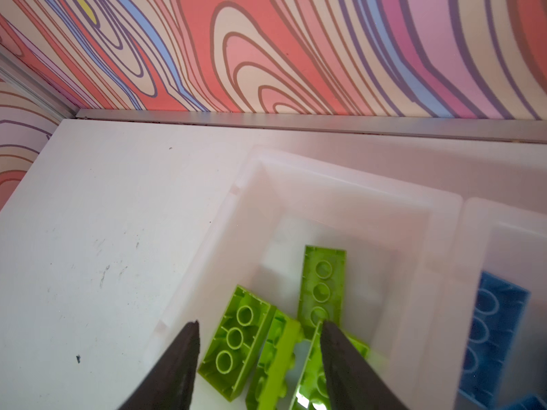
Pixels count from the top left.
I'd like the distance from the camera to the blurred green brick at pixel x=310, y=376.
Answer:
around 0.15 m
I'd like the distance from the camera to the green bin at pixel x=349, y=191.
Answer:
around 0.14 m
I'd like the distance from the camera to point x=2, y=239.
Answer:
around 0.33 m
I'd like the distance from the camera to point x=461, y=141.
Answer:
around 0.21 m
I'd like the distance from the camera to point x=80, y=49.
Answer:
around 0.31 m
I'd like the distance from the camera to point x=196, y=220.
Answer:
around 0.25 m
